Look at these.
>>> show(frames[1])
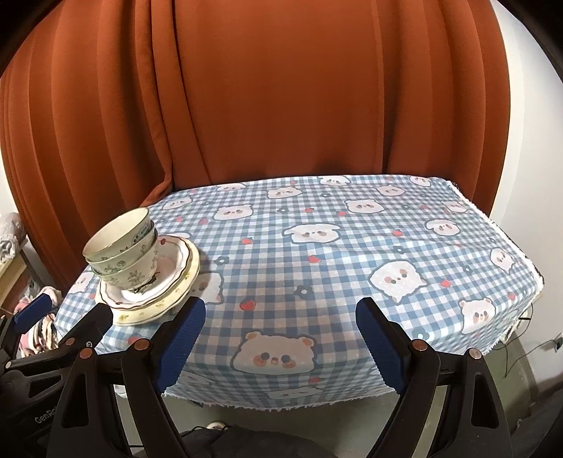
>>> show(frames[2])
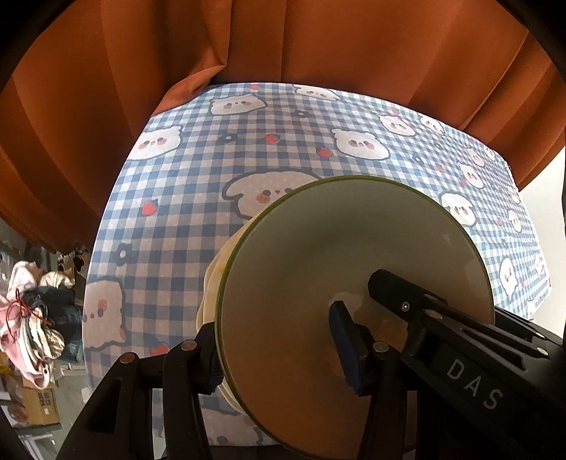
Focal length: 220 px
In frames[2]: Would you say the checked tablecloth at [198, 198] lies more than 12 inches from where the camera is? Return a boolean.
False
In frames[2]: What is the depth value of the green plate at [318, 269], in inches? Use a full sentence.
The green plate at [318, 269] sits 4.5 inches from the camera.
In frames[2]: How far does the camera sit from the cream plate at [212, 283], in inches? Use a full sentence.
The cream plate at [212, 283] sits 6.4 inches from the camera.
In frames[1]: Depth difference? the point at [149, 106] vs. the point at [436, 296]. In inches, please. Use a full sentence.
The depth offset of the point at [149, 106] relative to the point at [436, 296] is 7.7 inches.
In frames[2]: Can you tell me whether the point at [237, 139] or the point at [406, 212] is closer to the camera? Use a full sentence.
Of the point at [237, 139] and the point at [406, 212], the lower depth value goes to the point at [406, 212].
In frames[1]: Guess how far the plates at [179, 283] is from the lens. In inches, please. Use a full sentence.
The estimated depth of the plates at [179, 283] from the camera is 11.1 inches.
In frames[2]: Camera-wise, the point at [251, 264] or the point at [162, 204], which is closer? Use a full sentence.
Between the point at [162, 204] and the point at [251, 264], the nearer to the camera turns out to be the point at [251, 264].
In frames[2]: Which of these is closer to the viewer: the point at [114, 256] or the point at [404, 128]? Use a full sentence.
Of the point at [114, 256] and the point at [404, 128], the lower depth value goes to the point at [114, 256].
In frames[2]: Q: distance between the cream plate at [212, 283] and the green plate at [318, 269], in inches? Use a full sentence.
The cream plate at [212, 283] and the green plate at [318, 269] are 3.5 inches apart.
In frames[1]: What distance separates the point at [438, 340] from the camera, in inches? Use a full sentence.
From the lens, the point at [438, 340] is about 8.7 inches away.
